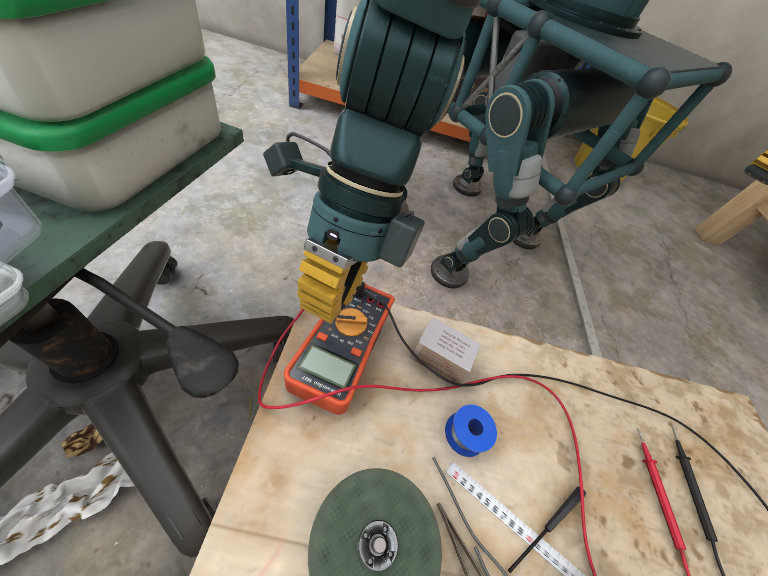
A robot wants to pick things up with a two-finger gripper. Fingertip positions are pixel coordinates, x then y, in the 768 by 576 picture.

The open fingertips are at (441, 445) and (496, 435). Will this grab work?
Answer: Yes

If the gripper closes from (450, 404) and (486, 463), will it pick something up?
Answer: Yes

